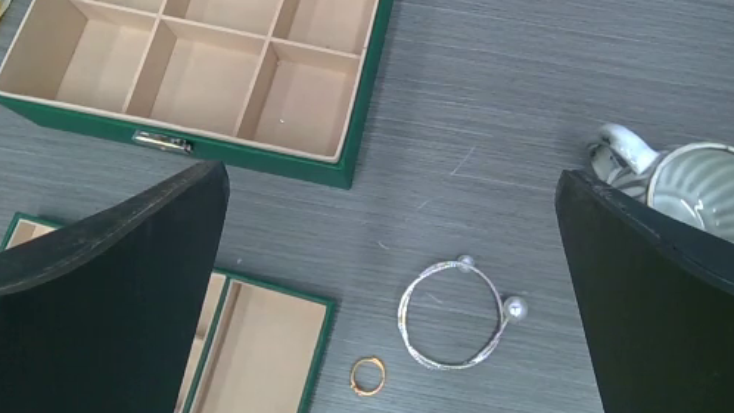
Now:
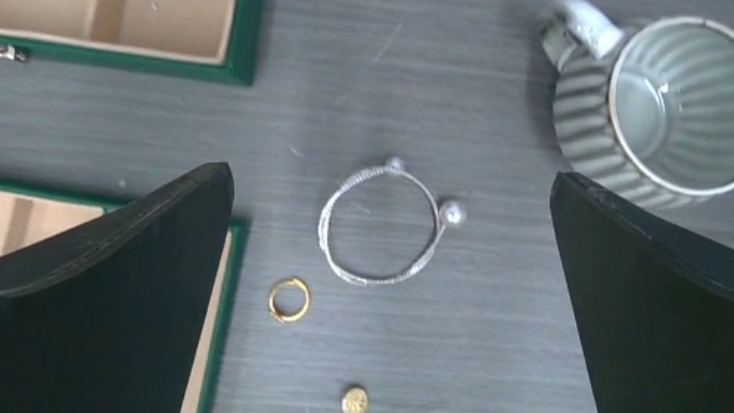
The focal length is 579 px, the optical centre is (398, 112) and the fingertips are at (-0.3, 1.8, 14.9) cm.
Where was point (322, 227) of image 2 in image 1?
[401, 313]
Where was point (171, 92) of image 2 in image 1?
[287, 188]
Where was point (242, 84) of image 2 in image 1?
[344, 186]
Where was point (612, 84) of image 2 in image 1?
[650, 194]
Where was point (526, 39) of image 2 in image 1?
[579, 162]
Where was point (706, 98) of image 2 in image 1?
out of view
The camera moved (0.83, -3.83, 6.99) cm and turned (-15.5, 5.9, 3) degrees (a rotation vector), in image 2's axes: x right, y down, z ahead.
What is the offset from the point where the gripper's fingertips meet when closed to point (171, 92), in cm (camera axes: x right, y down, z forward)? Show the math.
Match in image 1: (287, 188)
Lens distortion: small
Corrected for the turn = (287, 188) rotated by (15.5, -5.9, -3) degrees = (224, 38)
Parallax in y = 38 - 92 = -54 px
Pixels from centre = 38 - 112 = -74 px
Depth = (focal length * move down - pixels from centre * move ahead) / parallax = (579 * (-3.83) - (-74) * 6.99) / (-54) = (-2217.57 - (-517.26)) / (-54) = -1700.31 / (-54) = 31.5 cm
Right of the camera = (x - centre x) * depth / focal length = (171 - 398) * 31.5 / 579 = -12.3 cm
Down from the camera = (y - centre y) * depth / focal length = (92 - 112) * 31.5 / 579 = -1.1 cm
Offset = (right, down, depth) - fingertips = (-12.3, -1.1, 31.5) - (-0.3, 1.8, 14.9) = (-12.0, -2.9, 16.6) cm
Is that point where the fingertips would close? no
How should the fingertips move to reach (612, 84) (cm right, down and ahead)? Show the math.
Match in image 1: (650, 194)
Lens distortion: small
Corrected for the turn = (650, 194) rotated by (15.5, -5.9, -3) degrees = (582, 25)
Parallax in y = 25 - 84 = -59 px
Pixels from centre = 25 - 112 = -87 px
Depth = (focal length * move down - pixels from centre * move ahead) / parallax = (579 * (-3.83) - (-87) * 6.99) / (-59) = (-2217.57 - (-608.13)) / (-59) = -1609.44 / (-59) = 27.3 cm
Right of the camera = (x - centre x) * depth / focal length = (612 - 398) * 27.3 / 579 = 10.1 cm
Down from the camera = (y - centre y) * depth / focal length = (84 - 112) * 27.3 / 579 = -1.3 cm
Offset = (right, down, depth) - fingertips = (10.1, -1.3, 27.3) - (-0.3, 1.8, 14.9) = (10.4, -3.1, 12.4) cm
Is that point where the fingertips would close? no
